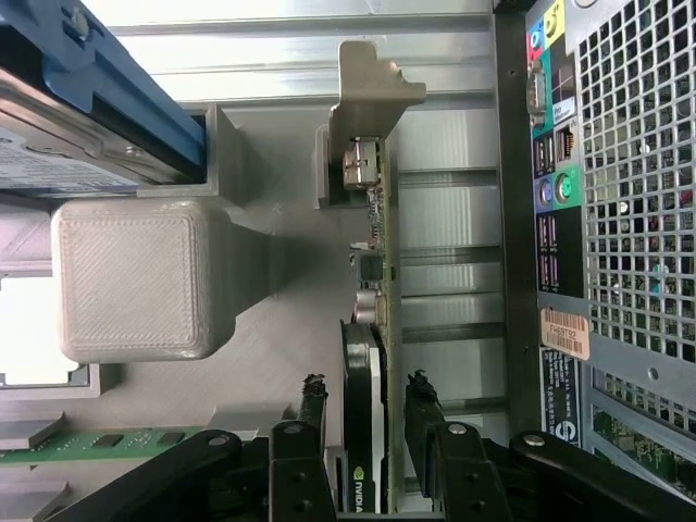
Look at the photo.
the gpu vs the spot at (454, 371) farther ... the spot at (454, 371)
distance the spot at (183, 401) to the spot at (92, 189) ... 0.109 m
depth of the spot at (426, 37) ... 0.217 m
